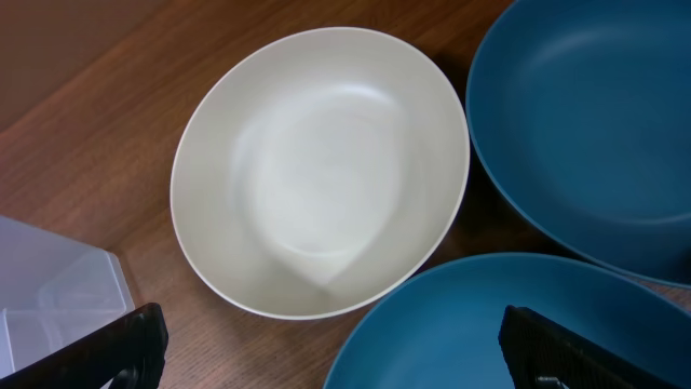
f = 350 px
### How far is the white bowl seen at (322, 158) from where the fingertips are?
a) 0.098 metres
b) 0.194 metres
b)

### How far to the left or right of where the gripper is pointing is the blue bowl seen at (579, 91)?
a) 0.165 metres left
b) 0.165 metres right
b)

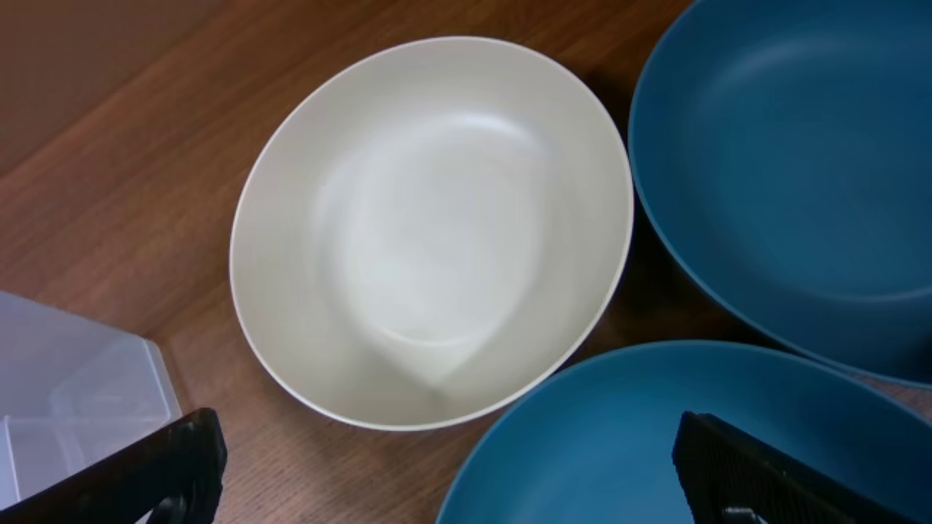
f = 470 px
### How far is the blue bowl seen at (781, 122) from where the fingertips are?
a) 0.247 metres
b) 0.151 metres
a)

### How far to the left or right of where the gripper is pointing is the white bowl seen at (434, 220)?
0.017 metres left

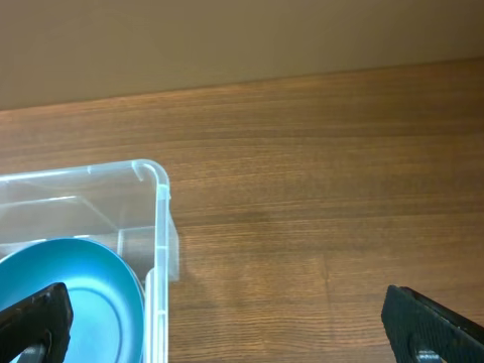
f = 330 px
### How far is the blue bowl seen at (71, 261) from where the fingertips are?
a) 0.081 metres
b) 0.127 metres
c) 0.200 metres
d) 0.314 metres
d)

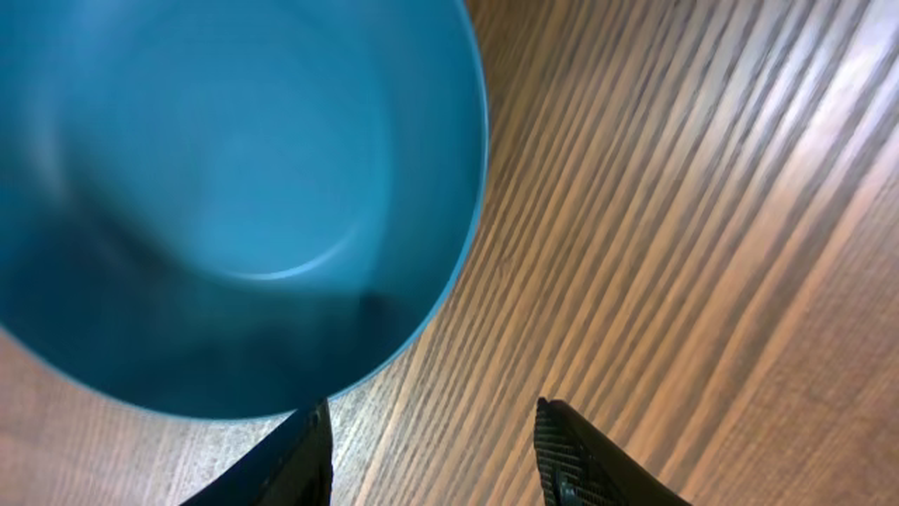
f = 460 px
### How far is the blue bowl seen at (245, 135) from where the fingertips are?
a) 0.154 metres
b) 0.506 metres
c) 0.916 metres
d) 0.279 metres
a)

